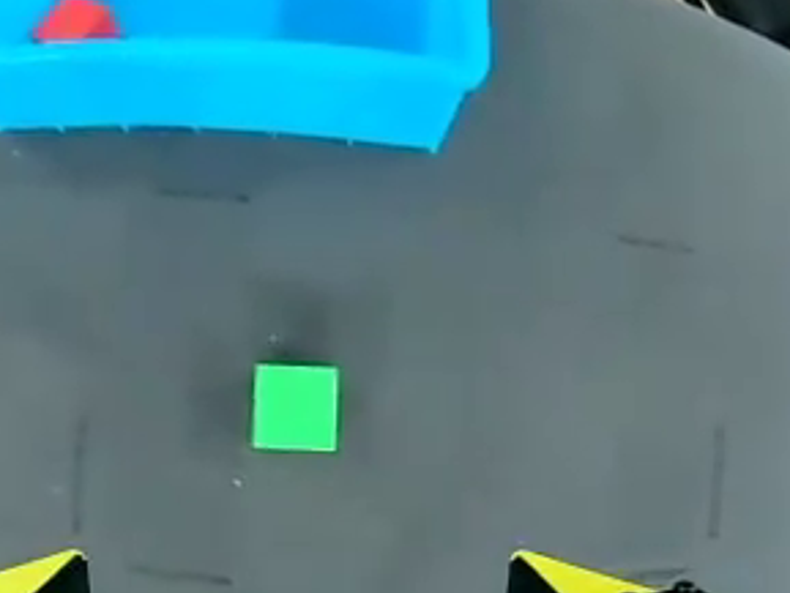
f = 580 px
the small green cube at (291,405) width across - 0.03 m
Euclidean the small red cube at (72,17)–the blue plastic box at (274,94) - 0.11 m
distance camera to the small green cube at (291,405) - 0.20 m
